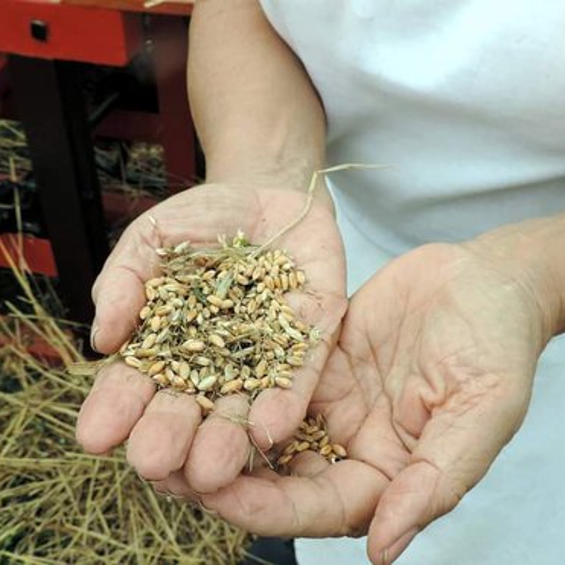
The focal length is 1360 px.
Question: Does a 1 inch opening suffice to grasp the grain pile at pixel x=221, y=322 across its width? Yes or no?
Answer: No.

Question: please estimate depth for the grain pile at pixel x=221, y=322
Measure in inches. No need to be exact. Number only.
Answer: 21

